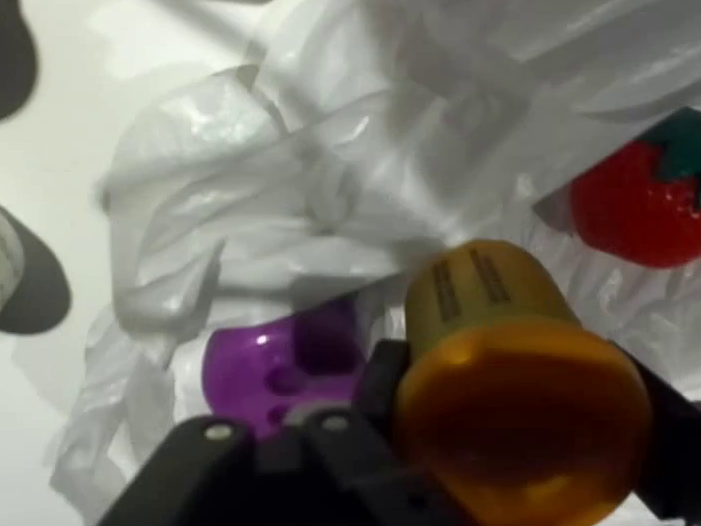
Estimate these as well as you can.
Q1. From this vantage point, how far off is the orange-lidded tub @ (484, 290)?
[a] 9.3 in [b] 6.2 in
A1. b

Q2. From this vantage point, how far off is point (281, 463)?
[a] 9.8 in [b] 4.7 in
A2. b

Q3. From this vantage point, how far off is point (641, 360)?
[a] 2.9 in [b] 12.1 in [c] 6.0 in [d] 24.7 in
A3. c

